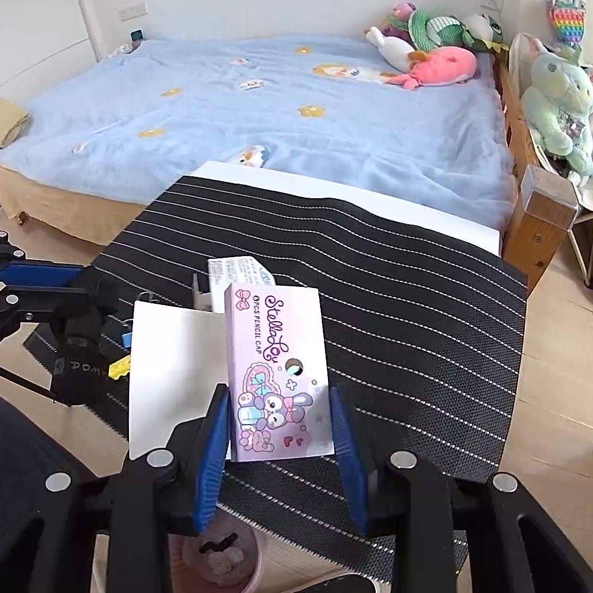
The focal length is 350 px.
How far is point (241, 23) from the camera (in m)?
1.23
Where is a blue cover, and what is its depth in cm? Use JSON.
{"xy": [133, 124], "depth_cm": 74.7}
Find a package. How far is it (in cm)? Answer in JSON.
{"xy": [273, 327], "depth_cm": 12.3}
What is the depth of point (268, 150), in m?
0.56
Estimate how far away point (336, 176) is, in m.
0.46
